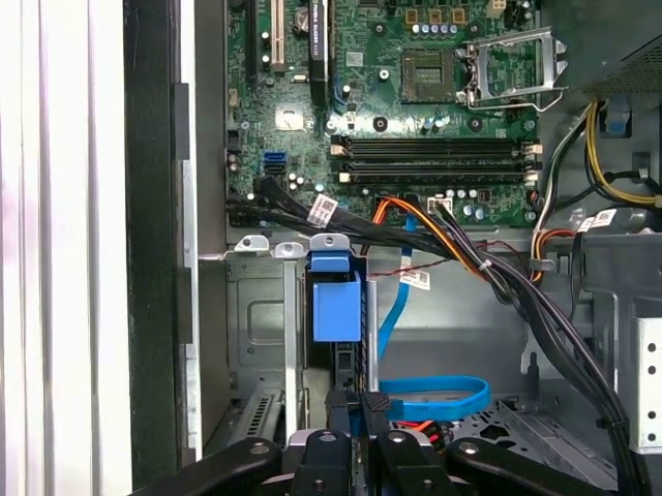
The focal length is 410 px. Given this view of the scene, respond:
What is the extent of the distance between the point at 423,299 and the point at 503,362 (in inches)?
3.41

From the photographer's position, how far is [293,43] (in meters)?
0.323

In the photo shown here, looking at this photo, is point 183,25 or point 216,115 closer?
point 183,25

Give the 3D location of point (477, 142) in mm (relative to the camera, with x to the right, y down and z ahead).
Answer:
(116, -88, 319)

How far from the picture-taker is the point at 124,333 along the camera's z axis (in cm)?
17.3

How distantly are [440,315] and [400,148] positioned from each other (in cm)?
14.2

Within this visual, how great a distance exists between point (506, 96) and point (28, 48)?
1.289 ft

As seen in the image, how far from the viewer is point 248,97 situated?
12.71 inches

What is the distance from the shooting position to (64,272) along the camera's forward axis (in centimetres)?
34.2

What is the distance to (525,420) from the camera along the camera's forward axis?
31.8 cm

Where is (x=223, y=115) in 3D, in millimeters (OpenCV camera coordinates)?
(-81, -108, 316)

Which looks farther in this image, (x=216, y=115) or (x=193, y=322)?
(x=216, y=115)

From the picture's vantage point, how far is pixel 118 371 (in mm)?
173

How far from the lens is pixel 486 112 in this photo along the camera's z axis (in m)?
0.325

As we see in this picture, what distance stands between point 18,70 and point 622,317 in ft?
1.582

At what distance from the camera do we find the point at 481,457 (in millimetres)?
101

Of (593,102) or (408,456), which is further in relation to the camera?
(593,102)

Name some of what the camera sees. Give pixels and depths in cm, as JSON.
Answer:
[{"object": "disk", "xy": [335, 299], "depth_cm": 18.3}]
